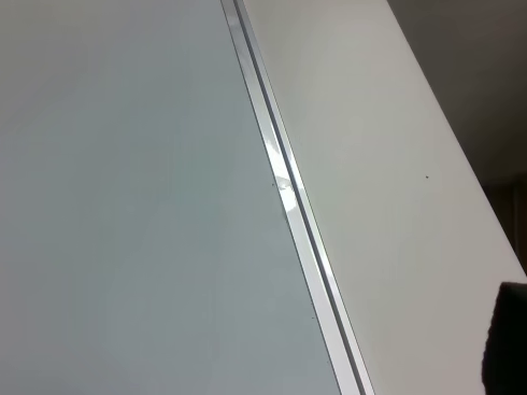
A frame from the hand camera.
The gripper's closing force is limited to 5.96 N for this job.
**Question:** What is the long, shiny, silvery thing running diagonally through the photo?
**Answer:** It is a shiny metal-looking strip of trim.

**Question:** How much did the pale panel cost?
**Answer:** Can't tell from the photo.

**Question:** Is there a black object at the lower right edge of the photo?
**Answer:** Yes, a black object pokes in at the lower right edge.

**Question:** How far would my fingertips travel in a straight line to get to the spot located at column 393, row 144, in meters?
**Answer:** About 0.374 m

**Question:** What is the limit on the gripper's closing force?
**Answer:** The closing force is limited to 5.96 N.

